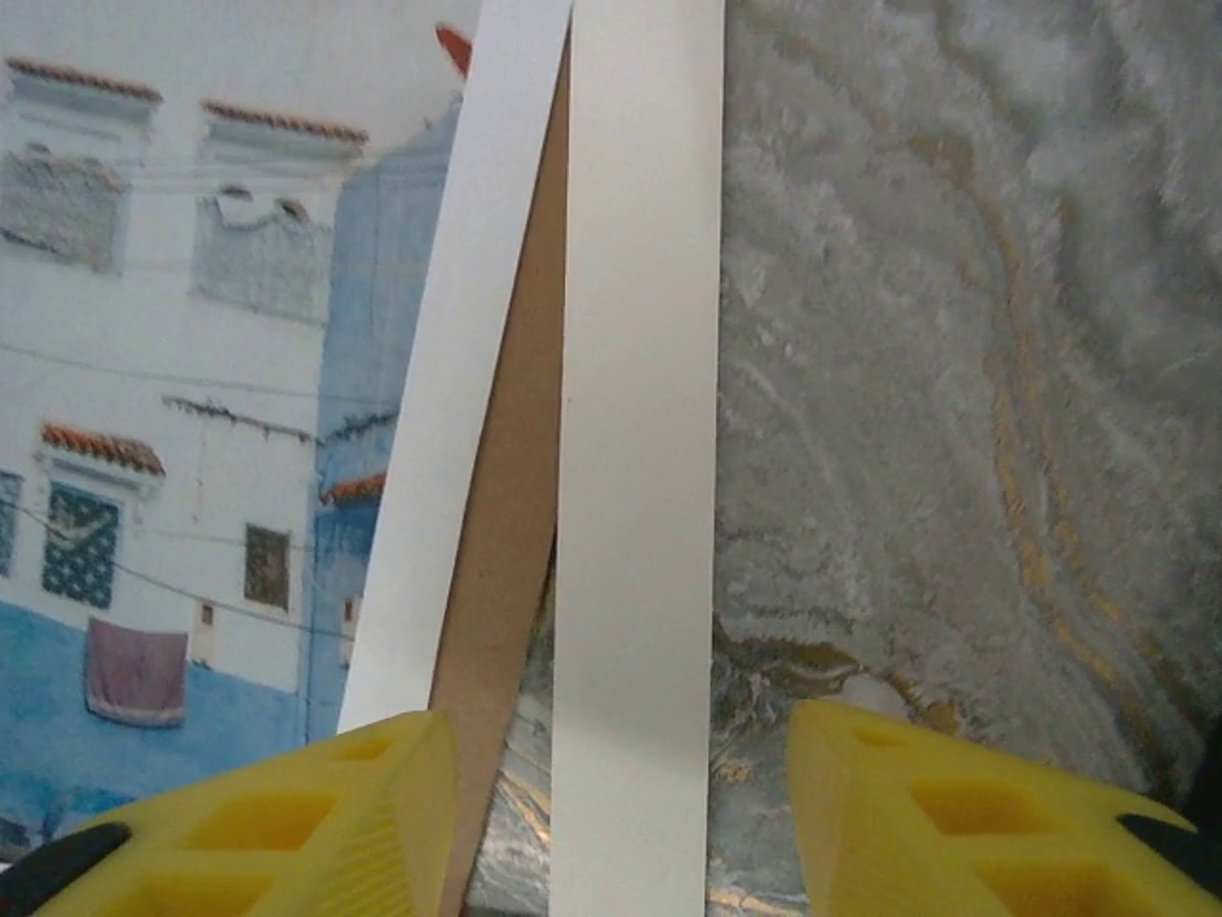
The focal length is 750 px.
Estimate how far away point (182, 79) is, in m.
0.139
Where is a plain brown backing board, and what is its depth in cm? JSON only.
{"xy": [506, 539], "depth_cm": 12.5}
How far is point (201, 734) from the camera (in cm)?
13.6
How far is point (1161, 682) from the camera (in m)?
0.106
